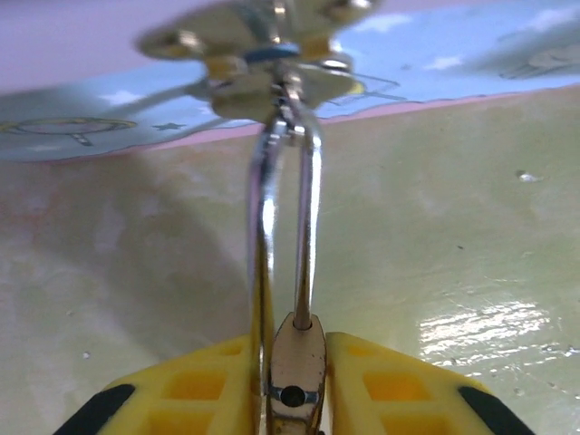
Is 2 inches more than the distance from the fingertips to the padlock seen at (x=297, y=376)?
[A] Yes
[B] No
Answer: A
